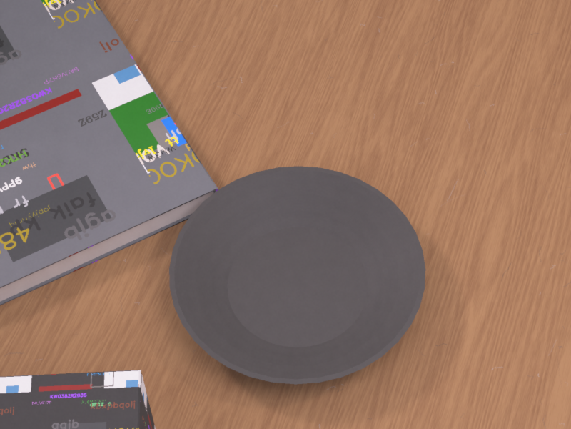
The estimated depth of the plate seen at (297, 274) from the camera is seventy-four centimetres.
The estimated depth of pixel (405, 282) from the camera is seventy-two centimetres.
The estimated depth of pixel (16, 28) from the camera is eighty-four centimetres.
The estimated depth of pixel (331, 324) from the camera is seventy-two centimetres.
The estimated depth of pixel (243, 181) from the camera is seventy-five centimetres.
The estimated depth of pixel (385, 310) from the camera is seventy-one centimetres.
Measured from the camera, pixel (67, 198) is seventy-six centimetres away.
